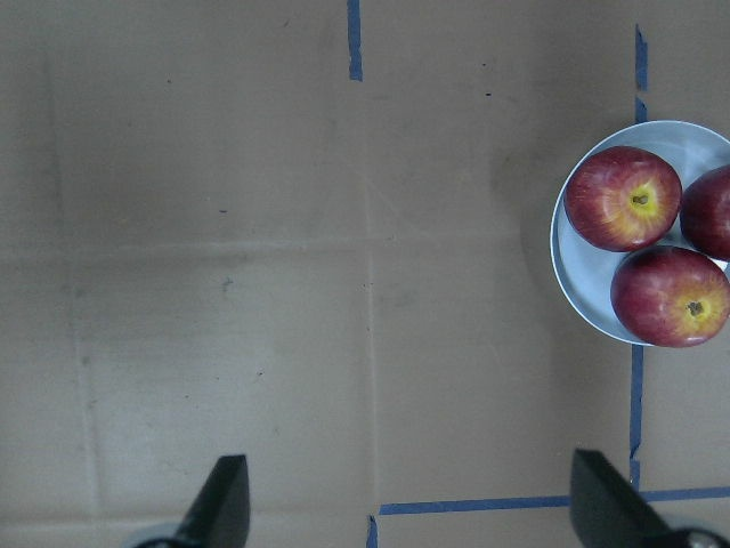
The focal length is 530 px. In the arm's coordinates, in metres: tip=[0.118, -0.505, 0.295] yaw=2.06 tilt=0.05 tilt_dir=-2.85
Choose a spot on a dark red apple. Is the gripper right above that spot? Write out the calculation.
Dark red apple: pixel (705, 200)
Where the gripper would land: (380, 327)
Gap right in the image: about 0.245 m
Gap up in the image: about 0.098 m
Image right, in the arm's axes = (cos(yaw), sin(yaw)) = (cos(2.06), sin(2.06)) = (-0.470, 0.883)
Image up, in the arm's axes = (-sin(yaw), cos(yaw)) = (-0.883, -0.470)
Move = gap right * image right + gap up * image up = 0.245 * (-0.470, 0.883) + 0.098 * (-0.883, -0.470) = (-0.202, 0.170) m
New position = tip + move = (0.118, -0.505) + (-0.202, 0.170) = (-0.084, -0.335) m
Length of the move = sqrt((-0.202)^2 + 0.170^2) = 0.264 m
Lined up (within 0.02 m)? 0.264 >= 0.02, so no
